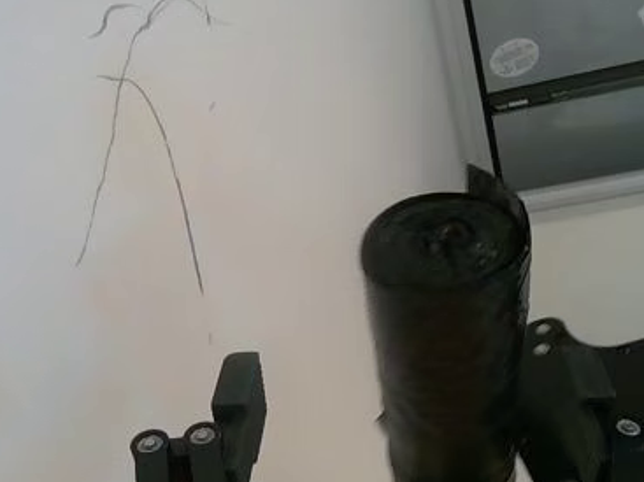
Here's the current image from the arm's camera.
### Can you tell me whether the point at (x=278, y=270) or the point at (x=81, y=63) is closer to the camera?
the point at (x=81, y=63)

### What distance is the point at (x=592, y=219) from the camera at? No need to be exact. Say it as you would aloud.
seven hundred eighty-four millimetres

### Please tell me the depth of the point at (x=44, y=181) as seen from the camera. No need to be exact. Say it as you would aloud.
two hundred ninety-five millimetres

### Of the two, the point at (x=357, y=32) and the point at (x=71, y=246), which one is farther back?
the point at (x=357, y=32)

